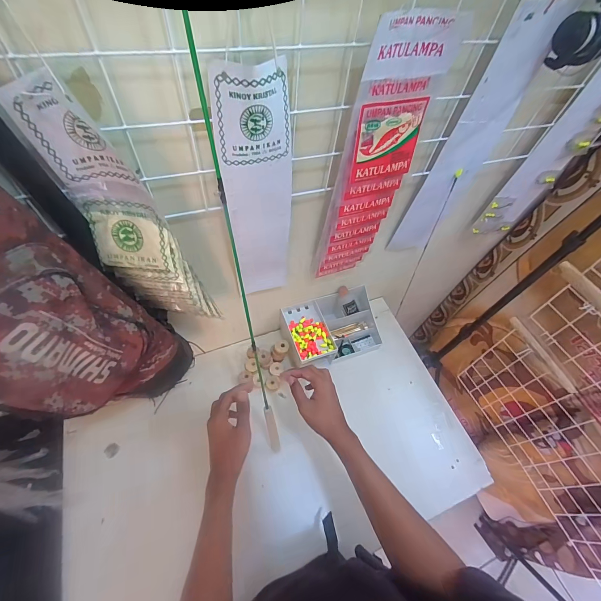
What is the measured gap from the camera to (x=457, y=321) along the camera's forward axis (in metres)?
1.04

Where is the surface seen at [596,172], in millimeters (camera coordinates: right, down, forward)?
(619, -268, 625)

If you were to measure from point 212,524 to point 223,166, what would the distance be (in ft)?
1.44

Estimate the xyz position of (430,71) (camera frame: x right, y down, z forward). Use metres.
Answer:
(0.154, -0.270, 0.353)

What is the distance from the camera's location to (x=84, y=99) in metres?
0.28

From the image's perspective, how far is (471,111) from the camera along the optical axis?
42.0 cm

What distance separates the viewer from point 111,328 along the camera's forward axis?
1.280 feet

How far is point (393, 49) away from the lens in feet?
1.05

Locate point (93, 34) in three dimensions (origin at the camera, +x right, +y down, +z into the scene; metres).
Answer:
(-0.169, -0.217, 0.245)

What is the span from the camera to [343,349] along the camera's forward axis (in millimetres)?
774

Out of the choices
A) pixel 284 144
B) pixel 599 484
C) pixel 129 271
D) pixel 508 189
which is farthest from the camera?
pixel 599 484

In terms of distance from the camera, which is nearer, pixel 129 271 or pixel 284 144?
pixel 284 144

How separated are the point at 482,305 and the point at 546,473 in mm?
482

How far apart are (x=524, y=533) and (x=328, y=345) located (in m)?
1.10

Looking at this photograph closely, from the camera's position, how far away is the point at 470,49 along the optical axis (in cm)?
37.4

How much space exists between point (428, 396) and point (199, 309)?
1.892 feet

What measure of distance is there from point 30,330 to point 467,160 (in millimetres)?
627

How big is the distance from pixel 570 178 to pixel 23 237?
3.204 ft

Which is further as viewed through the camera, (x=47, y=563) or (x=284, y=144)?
(x=47, y=563)

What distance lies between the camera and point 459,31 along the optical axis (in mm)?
324

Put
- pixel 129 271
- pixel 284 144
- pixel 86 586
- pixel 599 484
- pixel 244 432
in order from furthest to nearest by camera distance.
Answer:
pixel 599 484 → pixel 86 586 → pixel 244 432 → pixel 129 271 → pixel 284 144

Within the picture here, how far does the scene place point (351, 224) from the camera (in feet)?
1.67

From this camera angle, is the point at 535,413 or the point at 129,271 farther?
the point at 535,413
